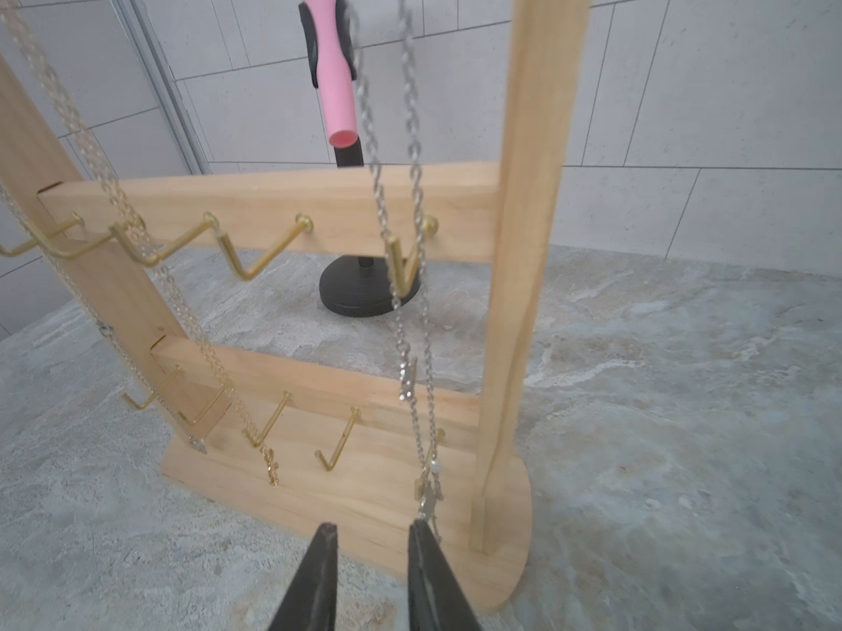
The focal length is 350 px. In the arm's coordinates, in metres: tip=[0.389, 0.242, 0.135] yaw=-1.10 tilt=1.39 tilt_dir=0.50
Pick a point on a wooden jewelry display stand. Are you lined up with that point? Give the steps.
Wooden jewelry display stand: at (489, 202)
Where the gripper would land if it went straight down: below the picture
Offset right in the picture ~ 0.040 m
Offset up in the picture ~ 0.041 m
Picture right, in the arm's axes = (cos(yaw), sin(yaw)) = (cos(-1.10), sin(-1.10)) = (0.454, -0.891)
Picture up, in the arm's axes = (-sin(yaw), cos(yaw)) = (0.891, 0.454)
Move = offset right * picture right + offset up * picture up = 0.040 * (0.454, -0.891) + 0.041 * (0.891, 0.454) = (0.055, -0.017) m
New position = tip + move = (0.389, 0.242) + (0.055, -0.017) = (0.444, 0.225) m
Distance to move = sqrt(0.055**2 + (-0.017)**2) = 0.058 m
Lined up (within 0.02 m)? 0.058 >= 0.02, so no
